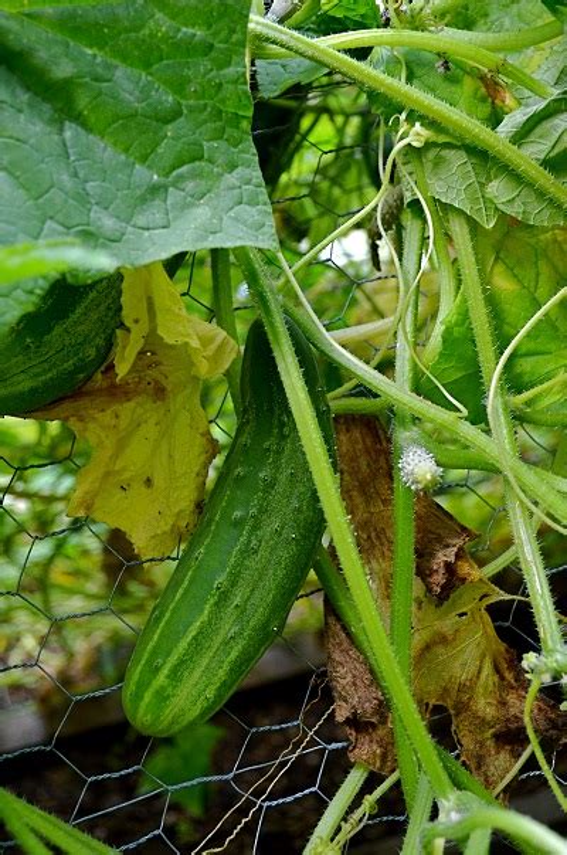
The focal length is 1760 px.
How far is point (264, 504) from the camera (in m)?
0.710
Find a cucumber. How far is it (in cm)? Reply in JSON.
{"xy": [233, 559], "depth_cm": 70.6}
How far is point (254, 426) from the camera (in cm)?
72.7
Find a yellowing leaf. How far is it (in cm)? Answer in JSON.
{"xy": [149, 417], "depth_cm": 75.0}
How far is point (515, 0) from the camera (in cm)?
76.8
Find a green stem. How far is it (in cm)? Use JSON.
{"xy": [403, 495], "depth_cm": 72.4}
